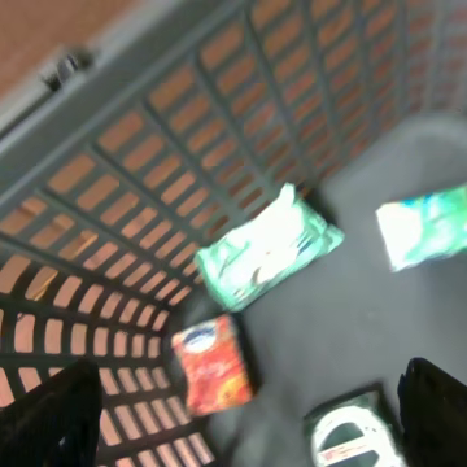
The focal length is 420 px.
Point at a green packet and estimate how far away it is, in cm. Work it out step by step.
Pixel: (274, 245)
Edge pixels: (210, 293), (315, 212)
Apparent size = √((315 - 210)² + (293 - 212)²) = 133 px
Physical size ≈ 11.2 cm
Distance = focal length × physical size / apparent size = 420 × 11.2 / 133 = 35.4 cm
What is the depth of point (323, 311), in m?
0.369
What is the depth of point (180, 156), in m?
0.267
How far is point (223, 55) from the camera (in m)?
0.231
